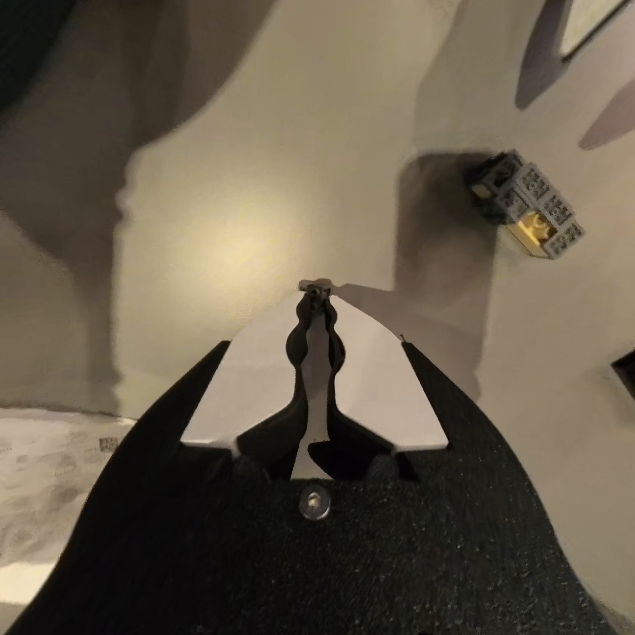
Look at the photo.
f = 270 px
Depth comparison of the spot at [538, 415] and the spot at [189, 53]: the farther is the spot at [538, 415].
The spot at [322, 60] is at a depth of 11.9 cm.
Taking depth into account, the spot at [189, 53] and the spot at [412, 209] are 12.6 cm apart.
